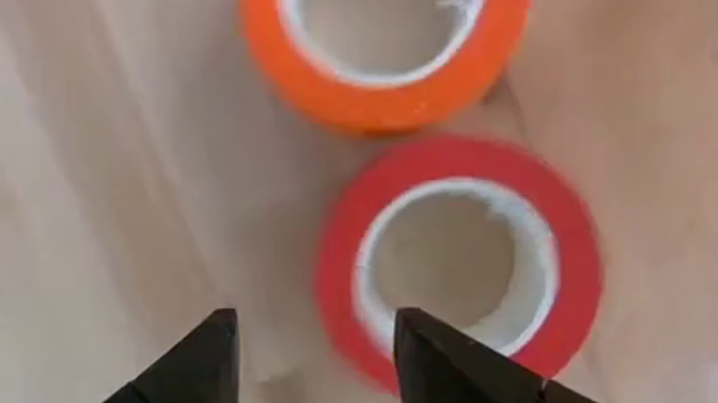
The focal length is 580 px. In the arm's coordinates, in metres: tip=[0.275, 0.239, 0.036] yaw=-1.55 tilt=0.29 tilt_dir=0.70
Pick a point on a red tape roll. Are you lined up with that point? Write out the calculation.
Red tape roll: pixel (456, 263)
Where the gripper would land: (340, 313)
Offset right in the image ≈ 0.027 m
Offset up in the image ≈ 0.008 m
Image right, in the arm's axes = (cos(yaw), sin(yaw)) = (cos(-1.55), sin(-1.55)) = (0.021, -1.000)
Image up, in the arm's axes = (-sin(yaw), cos(yaw)) = (1.000, 0.021)
Move = offset right × image right + offset up × image up = 0.027 × (0.021, -1.000) + 0.008 × (1.000, 0.021) = (0.009, -0.027) m
Goal = tip + move = (0.275, 0.239) + (0.009, -0.027) = (0.284, 0.212) m
Length of the move = √(0.009² + (-0.027)²) = 0.028 m
Lined up (within 0.02 m)? 0.028 ≥ 0.02, so no
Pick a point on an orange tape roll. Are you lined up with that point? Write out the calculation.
Orange tape roll: pixel (385, 13)
Where the gripper would land: (340, 313)
Offset right in the image ≈ 0.007 m
Offset up in the image ≈ 0.069 m
Image right, in the arm's axes = (cos(yaw), sin(yaw)) = (cos(-1.55), sin(-1.55)) = (0.021, -1.000)
Image up, in the arm's axes = (-sin(yaw), cos(yaw)) = (1.000, 0.021)
Move = offset right × image right + offset up × image up = 0.007 × (0.021, -1.000) + 0.069 × (1.000, 0.021) = (0.069, -0.006) m
Goal = tip + move = (0.275, 0.239) + (0.069, -0.006) = (0.344, 0.233) m
Length of the move = √(0.069² + (-0.006)²) = 0.069 m
Lined up (within 0.02 m)? 0.069 ≥ 0.02, so no
